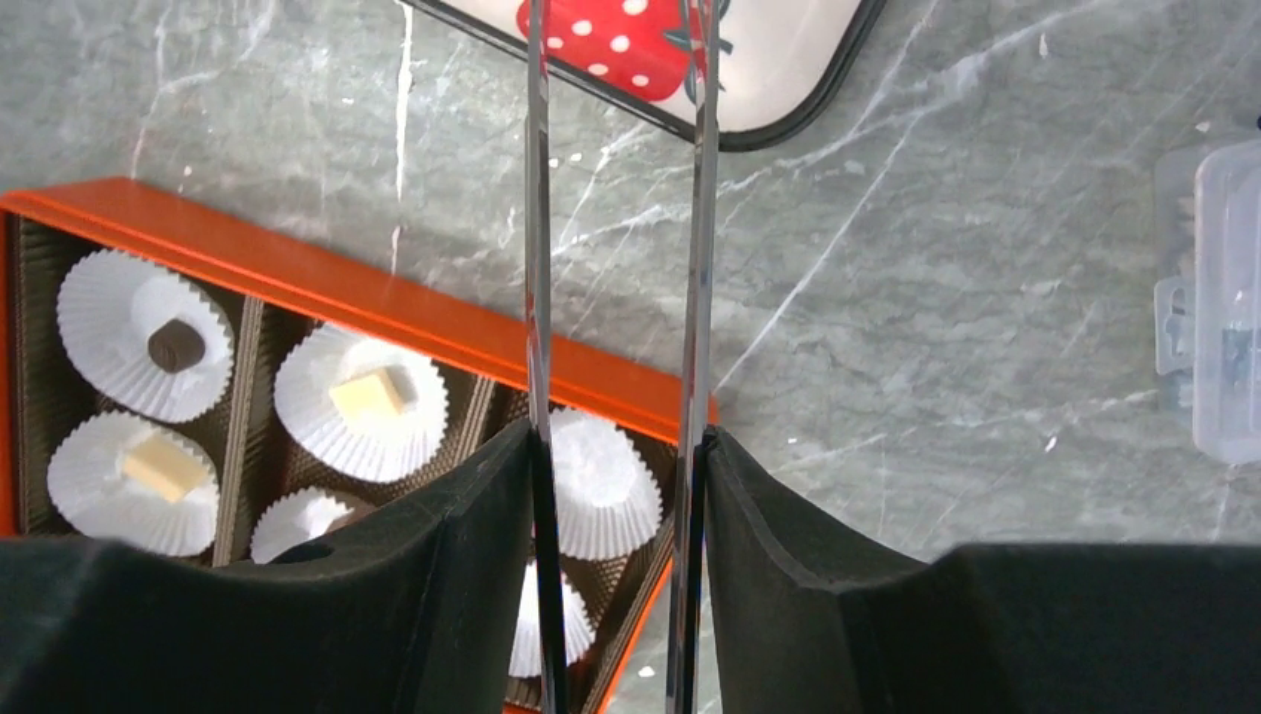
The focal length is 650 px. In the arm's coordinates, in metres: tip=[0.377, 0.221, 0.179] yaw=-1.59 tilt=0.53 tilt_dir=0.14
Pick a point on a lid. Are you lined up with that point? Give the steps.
Lid: pixel (1227, 177)
Going straight down, the gripper lands at: (664, 272)
Offset right in the image: about 0.208 m
Offset up in the image: about 0.049 m
Image right, in the arm's axes = (cos(yaw), sin(yaw)) = (cos(-1.59), sin(-1.59)) = (-0.019, -1.000)
Image up, in the arm's axes = (-sin(yaw), cos(yaw)) = (1.000, -0.019)
Move = offset right * image right + offset up * image up = 0.208 * (-0.019, -1.000) + 0.049 * (1.000, -0.019) = (0.045, -0.209) m
New position = tip + move = (0.377, 0.221) + (0.045, -0.209) = (0.422, 0.012) m
Distance to move = sqrt(0.045^2 + (-0.209)^2) = 0.214 m
Lined up (within 0.02 m)? 0.214 >= 0.02, so no
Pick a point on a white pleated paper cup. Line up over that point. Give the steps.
White pleated paper cup: pixel (124, 296)
Going straight down, the gripper lands at: (664, 272)
Offset right in the image: about -0.264 m
Offset up in the image: about -0.011 m
Image right, in the arm's axes = (cos(yaw), sin(yaw)) = (cos(-1.59), sin(-1.59)) = (-0.019, -1.000)
Image up, in the arm's axes = (-sin(yaw), cos(yaw)) = (1.000, -0.019)
Move = offset right * image right + offset up * image up = -0.264 * (-0.019, -1.000) + (-0.011) * (1.000, -0.019) = (-0.006, 0.264) m
New position = tip + move = (0.377, 0.221) + (-0.006, 0.264) = (0.371, 0.485) m
Distance to move = sqrt((-0.006)^2 + 0.264^2) = 0.264 m
Lined up already (within 0.02 m)? 0.264 >= 0.02, so no
